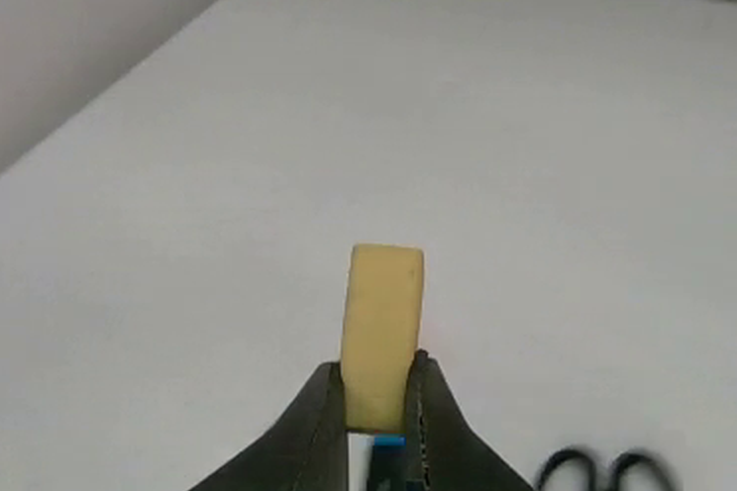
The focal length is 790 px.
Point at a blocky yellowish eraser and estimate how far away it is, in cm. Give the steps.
Location: (385, 303)
Edge pixels: (369, 434), (390, 245)
Span in the image = √((390 − 369)² + (434 − 245)²) = 190 px
Real span ≈ 3.3 cm
Depth = focal length × real span / span in the image = 790 × 3.3 / 190 = 13.7 cm
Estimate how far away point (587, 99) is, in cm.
52.6
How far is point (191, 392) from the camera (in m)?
0.451
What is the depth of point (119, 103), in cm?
66.8
